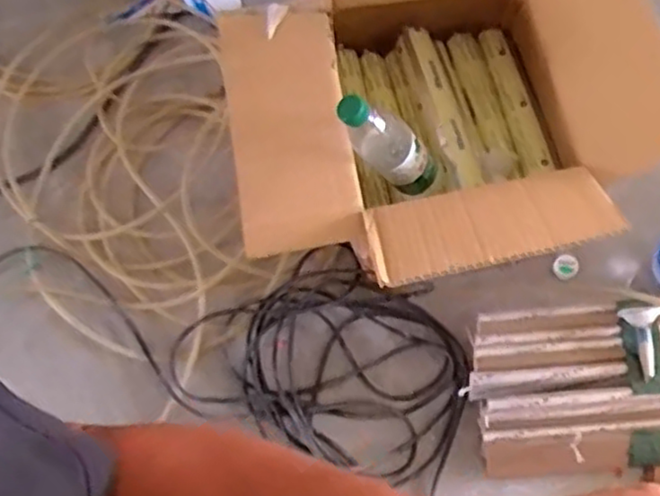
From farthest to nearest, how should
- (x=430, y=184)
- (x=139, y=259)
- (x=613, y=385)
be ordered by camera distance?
(x=139, y=259), (x=430, y=184), (x=613, y=385)

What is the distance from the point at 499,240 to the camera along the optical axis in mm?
663

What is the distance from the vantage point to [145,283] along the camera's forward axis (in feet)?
3.290

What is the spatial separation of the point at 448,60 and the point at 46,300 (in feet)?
2.143

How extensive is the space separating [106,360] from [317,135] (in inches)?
18.11

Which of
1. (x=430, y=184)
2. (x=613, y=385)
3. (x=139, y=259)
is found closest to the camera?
(x=613, y=385)

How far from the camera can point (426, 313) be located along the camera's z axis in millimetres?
943

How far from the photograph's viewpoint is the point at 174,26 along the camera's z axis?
114.8 cm

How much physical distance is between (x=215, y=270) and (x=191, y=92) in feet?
0.986

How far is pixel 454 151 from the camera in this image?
2.964 ft

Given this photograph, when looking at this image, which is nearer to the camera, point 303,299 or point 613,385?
point 613,385

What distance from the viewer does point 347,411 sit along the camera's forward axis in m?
0.931

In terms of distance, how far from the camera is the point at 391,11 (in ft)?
3.349

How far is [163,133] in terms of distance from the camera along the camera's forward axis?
3.582 feet

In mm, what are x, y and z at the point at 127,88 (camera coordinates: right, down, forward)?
(-303, -247, 1112)

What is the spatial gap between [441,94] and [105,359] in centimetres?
58.6

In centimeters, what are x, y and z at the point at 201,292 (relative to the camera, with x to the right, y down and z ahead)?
(-16.4, 5.6, 96.8)

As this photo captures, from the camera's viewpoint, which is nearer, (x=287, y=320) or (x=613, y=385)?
(x=613, y=385)

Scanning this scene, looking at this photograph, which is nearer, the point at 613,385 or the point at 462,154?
the point at 613,385

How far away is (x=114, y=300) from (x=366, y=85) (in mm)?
455

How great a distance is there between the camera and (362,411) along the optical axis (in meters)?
0.926

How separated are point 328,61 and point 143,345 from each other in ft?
1.525

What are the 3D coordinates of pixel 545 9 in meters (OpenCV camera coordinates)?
(0.264, -0.293, 0.811)
